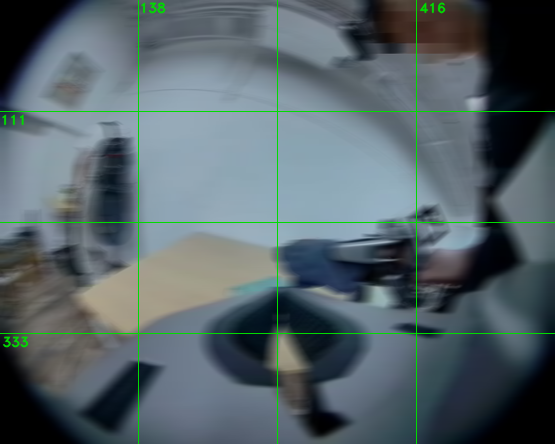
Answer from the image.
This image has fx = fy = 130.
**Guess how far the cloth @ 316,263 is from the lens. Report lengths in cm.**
It's 20.2 centimeters away.

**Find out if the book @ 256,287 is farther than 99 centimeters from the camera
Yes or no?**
No

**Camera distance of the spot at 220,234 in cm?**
Maybe 117.0 centimeters.

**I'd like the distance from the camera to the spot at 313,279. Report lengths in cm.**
Its depth is about 20.3 centimeters.

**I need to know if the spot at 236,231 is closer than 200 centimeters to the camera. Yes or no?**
Yes

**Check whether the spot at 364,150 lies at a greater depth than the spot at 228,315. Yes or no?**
Yes

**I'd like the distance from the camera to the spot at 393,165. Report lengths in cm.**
That's 135.6 centimeters.

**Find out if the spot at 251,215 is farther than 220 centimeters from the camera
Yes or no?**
No

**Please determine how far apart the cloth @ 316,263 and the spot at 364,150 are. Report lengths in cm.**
Estimated: 170.6 centimeters.

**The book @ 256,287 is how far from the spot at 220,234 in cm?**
It comes to 84.8 centimeters.

